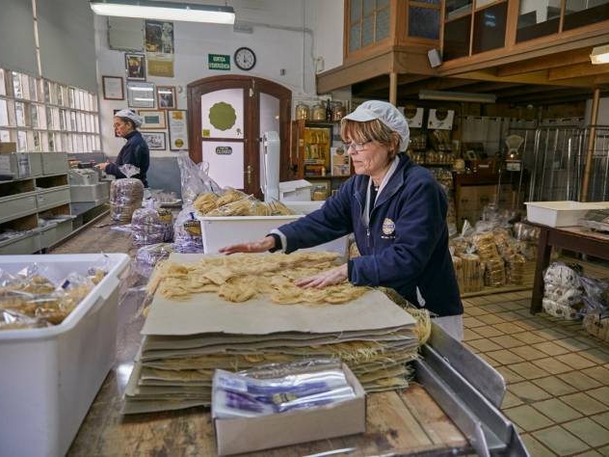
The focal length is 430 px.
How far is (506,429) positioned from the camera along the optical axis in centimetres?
75

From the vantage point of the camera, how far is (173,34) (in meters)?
6.72

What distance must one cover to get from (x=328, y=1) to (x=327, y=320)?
23.2 feet

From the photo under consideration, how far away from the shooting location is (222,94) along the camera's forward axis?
22.9 ft

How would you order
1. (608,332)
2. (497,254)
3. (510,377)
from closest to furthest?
(510,377), (608,332), (497,254)

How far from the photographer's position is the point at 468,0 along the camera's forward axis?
4.81 m

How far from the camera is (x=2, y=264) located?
113 centimetres

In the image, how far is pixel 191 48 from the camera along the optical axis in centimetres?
680

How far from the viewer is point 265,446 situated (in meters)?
0.74

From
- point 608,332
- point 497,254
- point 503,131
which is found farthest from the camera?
point 503,131

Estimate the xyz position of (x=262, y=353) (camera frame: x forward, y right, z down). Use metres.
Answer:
(0.88, -0.08, 0.25)

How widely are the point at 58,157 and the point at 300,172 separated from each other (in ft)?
11.0

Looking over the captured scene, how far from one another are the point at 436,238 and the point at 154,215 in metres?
1.69

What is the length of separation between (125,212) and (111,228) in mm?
220

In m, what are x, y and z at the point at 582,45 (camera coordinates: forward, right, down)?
(3.48, 2.27, -1.49)

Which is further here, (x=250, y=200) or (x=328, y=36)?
(x=328, y=36)

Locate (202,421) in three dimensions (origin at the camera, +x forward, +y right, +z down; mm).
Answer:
(829, -192, 366)

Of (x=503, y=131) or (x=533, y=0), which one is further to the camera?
(x=503, y=131)

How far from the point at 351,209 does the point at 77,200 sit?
15.9ft

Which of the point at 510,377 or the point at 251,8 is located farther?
the point at 251,8

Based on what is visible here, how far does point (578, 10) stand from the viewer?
11.6 feet

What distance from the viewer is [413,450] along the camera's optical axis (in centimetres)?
75

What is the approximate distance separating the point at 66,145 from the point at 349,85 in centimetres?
399
